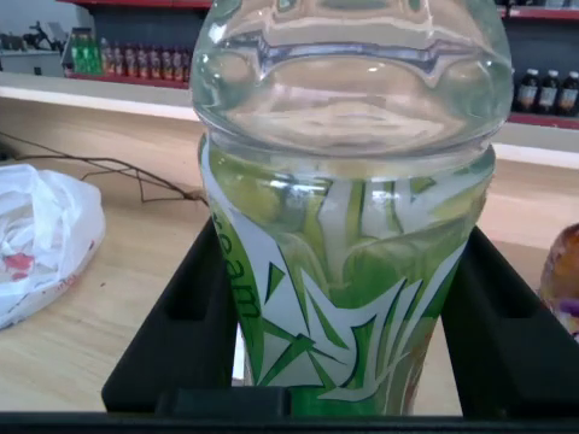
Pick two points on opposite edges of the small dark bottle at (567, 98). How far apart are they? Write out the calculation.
Physical size ≈ 17.0 cm
Opposite edges: (566, 114), (570, 72)
Size in the image = √((570 - 566)² + (114 - 72)²) = 42 px
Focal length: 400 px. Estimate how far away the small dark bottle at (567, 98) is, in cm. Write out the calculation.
Depth = focal length × physical size / size in the image = 400 × 17.0 / 42 = 161.9 cm
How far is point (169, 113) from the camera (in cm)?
60.2
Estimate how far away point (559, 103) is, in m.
1.601
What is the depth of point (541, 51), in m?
1.670
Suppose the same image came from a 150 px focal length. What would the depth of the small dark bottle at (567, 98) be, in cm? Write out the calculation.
Depth = focal length × physical size / size in the image = 150 × 17.0 / 42 = 60.7 cm
